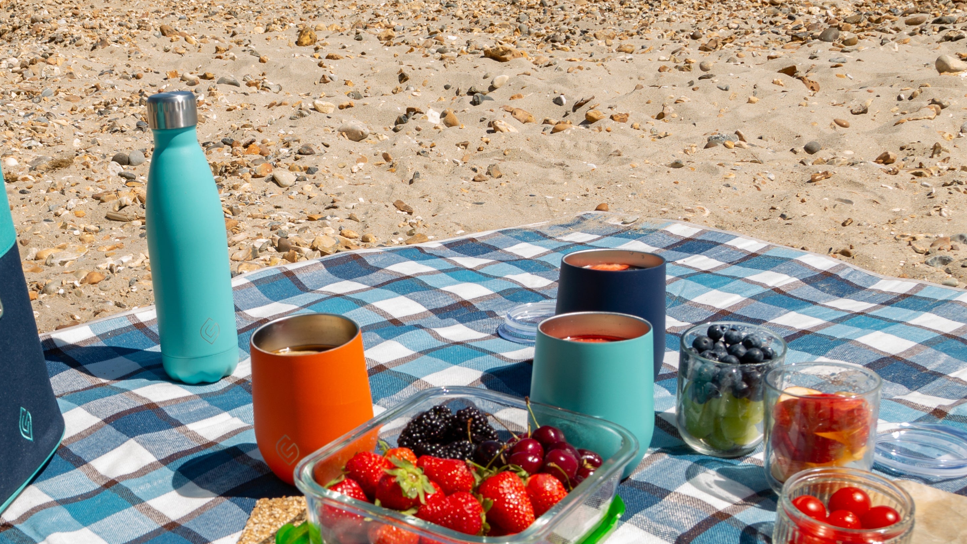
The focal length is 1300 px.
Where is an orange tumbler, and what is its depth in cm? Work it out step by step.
Location: (307, 386)
Edges: (280, 477), (327, 314)
Span in the image = sqrt((327 - 280)**2 + (477 - 314)**2) = 170 px
Real span ~ 12.1 cm
Distance = focal length * real span / span in the image = 1300 * 12.1 / 170 = 92.5 cm
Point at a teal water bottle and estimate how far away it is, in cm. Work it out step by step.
Location: (187, 248)
Edges: (169, 92), (205, 383)
Span in the image = sqrt((205 - 169)**2 + (383 - 92)**2) = 293 px
Real span ~ 25.2 cm
Distance = focal length * real span / span in the image = 1300 * 25.2 / 293 = 111.8 cm
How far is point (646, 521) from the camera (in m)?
0.91
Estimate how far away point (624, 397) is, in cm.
90.7
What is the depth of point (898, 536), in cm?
80.3
